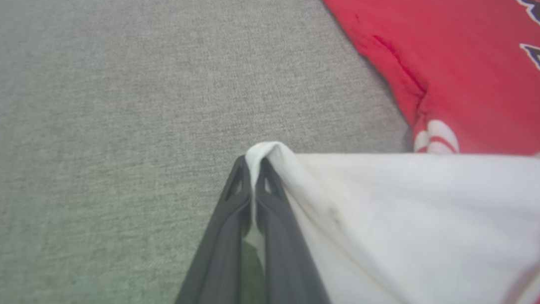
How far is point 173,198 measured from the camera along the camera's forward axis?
0.096m

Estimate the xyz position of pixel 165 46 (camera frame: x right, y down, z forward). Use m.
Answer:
(-0.062, -0.062, 0.138)

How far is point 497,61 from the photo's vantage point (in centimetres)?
13.3

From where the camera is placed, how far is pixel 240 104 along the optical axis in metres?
0.117

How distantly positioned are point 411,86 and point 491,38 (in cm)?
7.7

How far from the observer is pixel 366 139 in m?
0.109

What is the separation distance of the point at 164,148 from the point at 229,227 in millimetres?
56

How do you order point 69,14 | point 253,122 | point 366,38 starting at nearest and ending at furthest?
point 253,122 → point 366,38 → point 69,14

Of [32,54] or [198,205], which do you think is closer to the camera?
[198,205]

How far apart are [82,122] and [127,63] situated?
4.1 cm

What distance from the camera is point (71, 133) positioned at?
4.29 inches

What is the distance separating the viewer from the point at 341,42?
0.454 feet

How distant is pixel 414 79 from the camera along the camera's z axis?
122mm

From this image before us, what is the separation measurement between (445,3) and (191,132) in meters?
0.188

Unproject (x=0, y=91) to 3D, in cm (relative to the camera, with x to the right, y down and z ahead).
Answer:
(-15.1, -3.4, 12.3)

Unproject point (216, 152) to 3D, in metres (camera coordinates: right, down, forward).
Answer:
(-0.024, 0.000, 0.105)

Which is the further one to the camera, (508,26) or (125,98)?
(508,26)

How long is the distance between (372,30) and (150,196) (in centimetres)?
14.8

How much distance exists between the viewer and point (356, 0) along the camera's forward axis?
0.526 ft

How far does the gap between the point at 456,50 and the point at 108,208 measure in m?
0.192

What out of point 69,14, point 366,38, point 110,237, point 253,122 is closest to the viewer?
point 110,237

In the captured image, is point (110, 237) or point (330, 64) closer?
point (110, 237)

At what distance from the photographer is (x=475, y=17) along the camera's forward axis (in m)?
0.152
